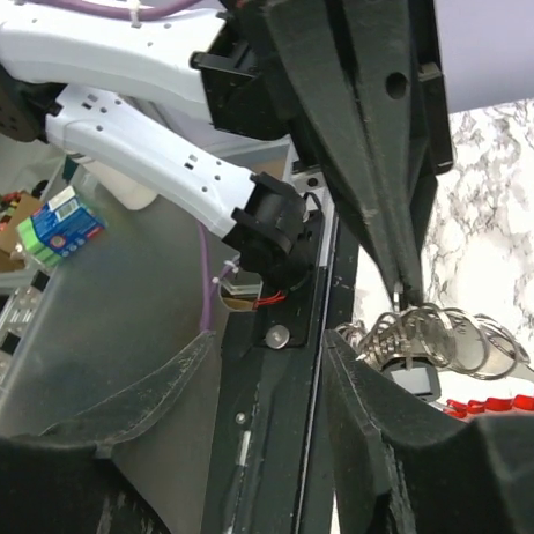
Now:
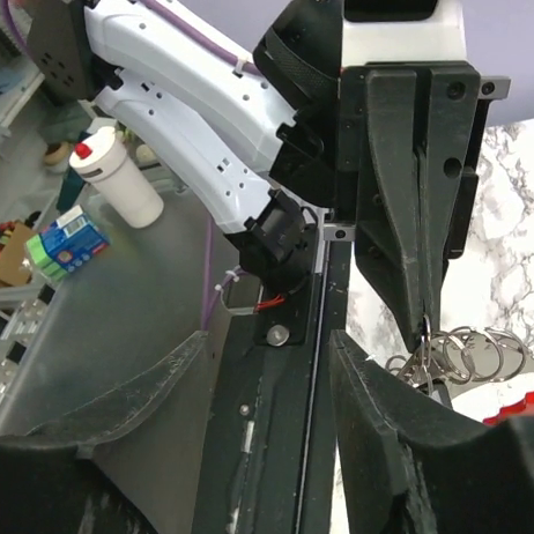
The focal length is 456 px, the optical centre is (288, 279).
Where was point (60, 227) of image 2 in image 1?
[52, 210]
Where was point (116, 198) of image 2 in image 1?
[108, 179]
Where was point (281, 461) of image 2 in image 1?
[278, 478]
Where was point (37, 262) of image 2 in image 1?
[29, 248]
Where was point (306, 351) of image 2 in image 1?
[308, 355]
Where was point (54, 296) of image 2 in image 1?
[49, 283]
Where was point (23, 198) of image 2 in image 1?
[31, 166]
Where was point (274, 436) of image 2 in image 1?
[271, 449]
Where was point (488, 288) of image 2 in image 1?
[511, 291]
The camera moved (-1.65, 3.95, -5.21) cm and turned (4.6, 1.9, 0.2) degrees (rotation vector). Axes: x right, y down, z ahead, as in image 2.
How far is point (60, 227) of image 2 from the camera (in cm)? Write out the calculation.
In image 1: (52, 210)
Lens distortion: small
Without the rotation = (52, 210) rotated by (-4.6, -1.9, -0.2) degrees = (35, 247)
Disparity in x = 35 - 60 = -25 px
Pixels from centre = 35 - 288 = -253 px
Depth = (focal length * move right - pixels from centre * move ahead) / disparity = (456 * (-1.65) - (-253) * (-5.21)) / (-25) = (-752.4 - 1318.13) / (-25) = -2070.53 / (-25) = 82.8 cm
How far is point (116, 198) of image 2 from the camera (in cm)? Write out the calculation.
In image 1: (108, 179)
Lens distortion: small
Without the rotation = (108, 179) rotated by (-4.6, -1.9, -0.2) degrees = (93, 216)
Disparity in x = 93 - 116 = -23 px
Pixels from centre = 93 - 288 = -195 px
Depth = (focal length * move right - pixels from centre * move ahead) / disparity = (456 * (-1.65) - (-195) * (-5.21)) / (-23) = (-752.4 - 1015.95) / (-23) = -1768.35 / (-23) = 76.9 cm
